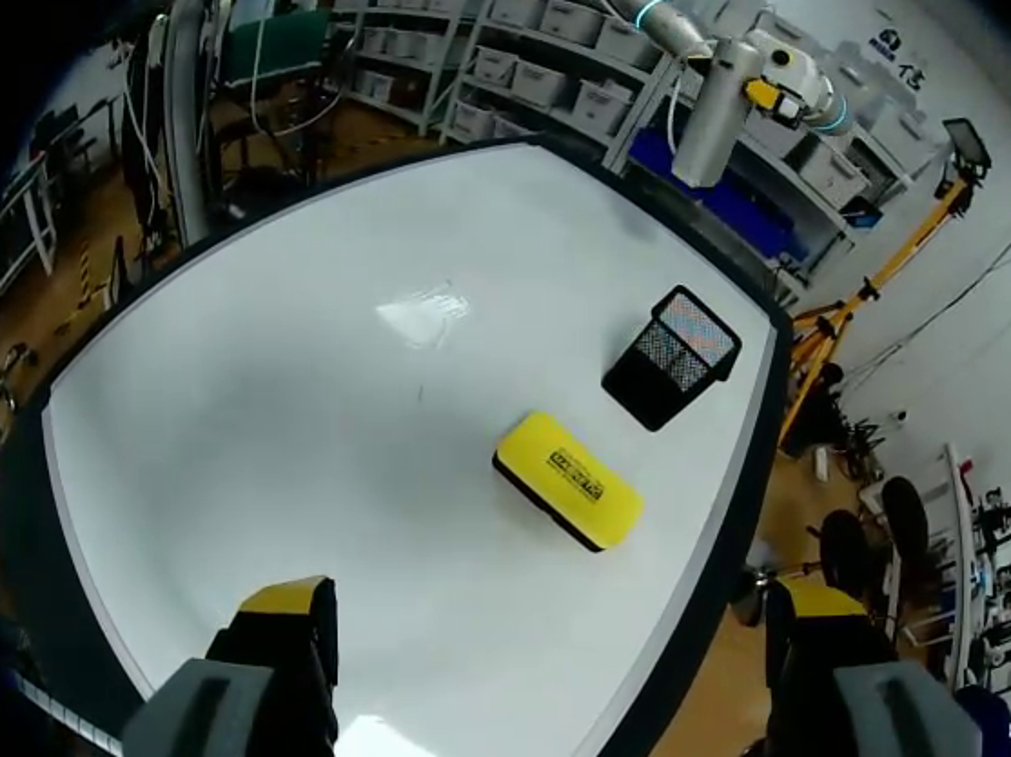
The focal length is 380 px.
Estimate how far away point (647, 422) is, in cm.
34.7
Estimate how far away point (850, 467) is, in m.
1.973
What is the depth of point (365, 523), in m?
0.225
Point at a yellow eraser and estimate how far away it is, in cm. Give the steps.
Location: (545, 462)
Opposite edges: (511, 432), (627, 533)
Span in the image = √((627 − 511)² + (533 − 432)²) = 154 px
Physical span ≈ 11.0 cm
Distance from the camera = focal length × physical span ÷ span in the image = 380 × 11.0 ÷ 154 = 27.1 cm
